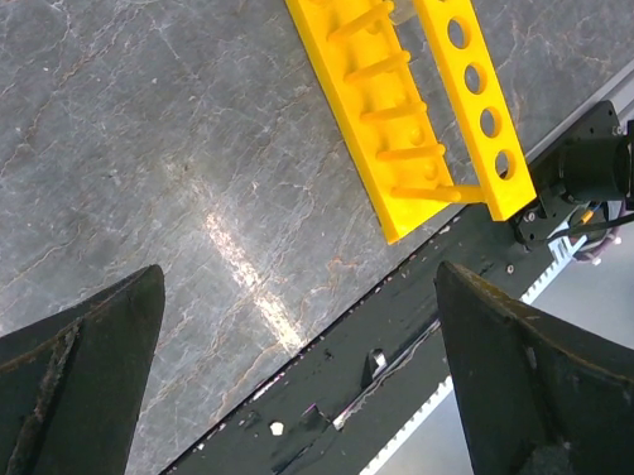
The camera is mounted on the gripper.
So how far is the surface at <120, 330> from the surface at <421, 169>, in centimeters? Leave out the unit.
32.1
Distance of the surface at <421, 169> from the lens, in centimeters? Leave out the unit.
39.8
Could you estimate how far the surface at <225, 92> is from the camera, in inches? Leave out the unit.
13.3
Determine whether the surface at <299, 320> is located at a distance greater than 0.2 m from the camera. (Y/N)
Y
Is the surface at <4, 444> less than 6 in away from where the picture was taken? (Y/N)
Y
